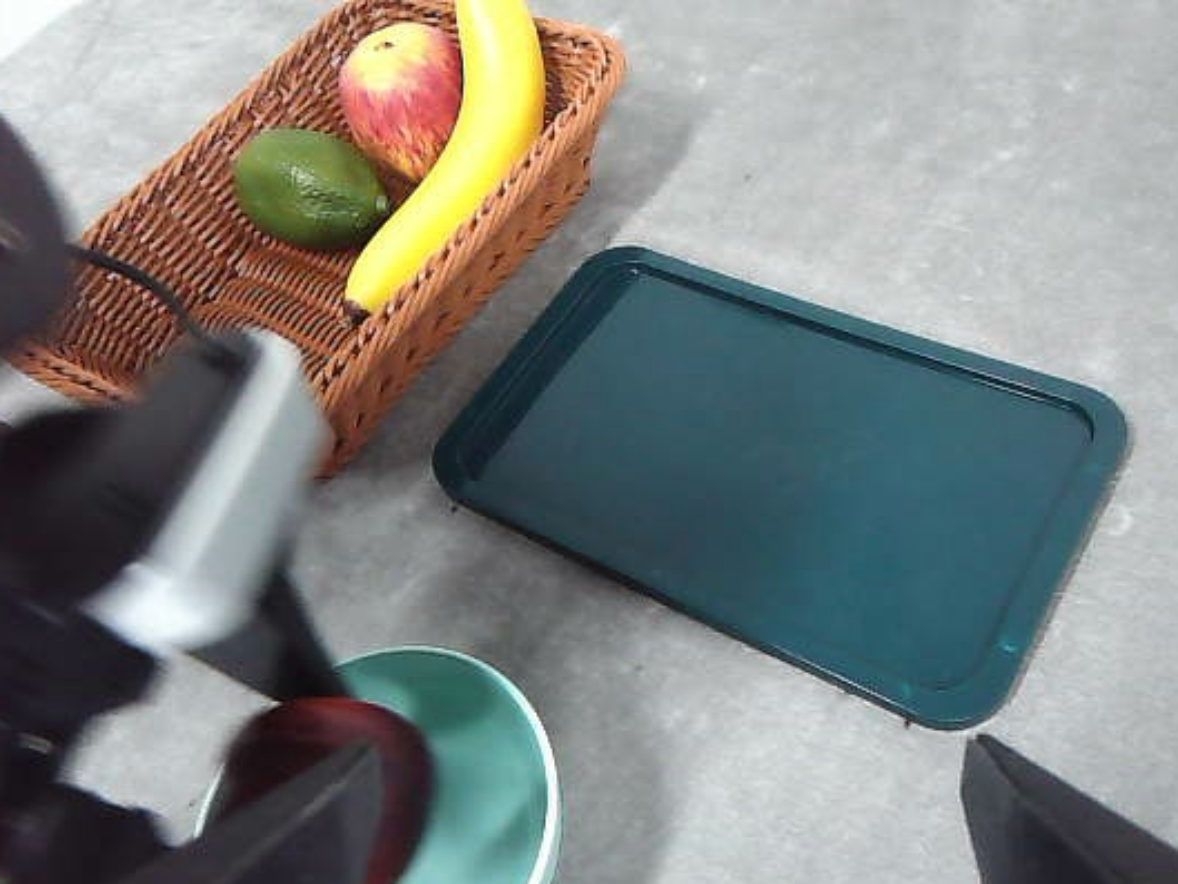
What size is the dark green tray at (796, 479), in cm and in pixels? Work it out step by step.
Actual size ≈ 27.0 cm
Edges: (528, 329), (1062, 585)
Size in the image = √((1062 - 528)² + (585 - 329)²) = 592 px
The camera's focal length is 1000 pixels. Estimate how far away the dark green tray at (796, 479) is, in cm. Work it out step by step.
Depth = focal length × actual size / size in the image = 1000 × 27.0 / 592 = 45.6 cm
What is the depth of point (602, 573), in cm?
41.5
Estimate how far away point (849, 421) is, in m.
0.43
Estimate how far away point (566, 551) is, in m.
0.42
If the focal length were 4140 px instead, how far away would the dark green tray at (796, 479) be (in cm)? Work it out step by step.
Depth = focal length × actual size / size in the image = 4140 × 27.0 / 592 = 188.8 cm
